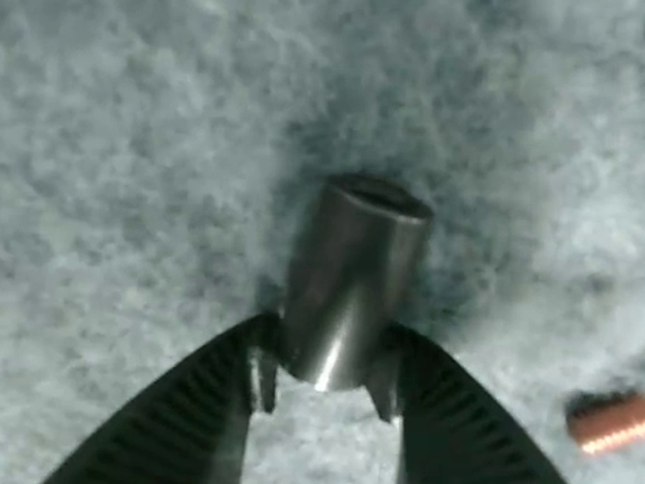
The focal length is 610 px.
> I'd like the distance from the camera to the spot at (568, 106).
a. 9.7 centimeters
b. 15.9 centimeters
a. 9.7 centimeters
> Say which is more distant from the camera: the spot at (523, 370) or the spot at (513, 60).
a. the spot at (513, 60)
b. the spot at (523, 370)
b. the spot at (523, 370)
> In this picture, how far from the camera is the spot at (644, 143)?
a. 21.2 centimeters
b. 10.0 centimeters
b. 10.0 centimeters
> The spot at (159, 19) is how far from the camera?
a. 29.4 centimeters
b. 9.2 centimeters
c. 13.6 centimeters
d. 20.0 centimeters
b. 9.2 centimeters
